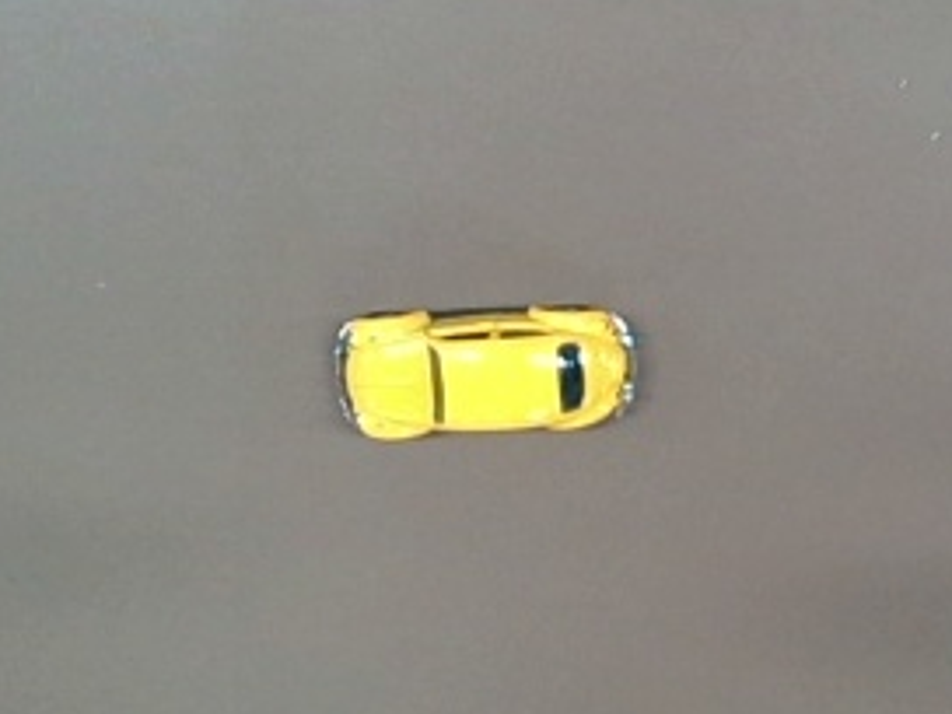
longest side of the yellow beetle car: 11.2 centimetres
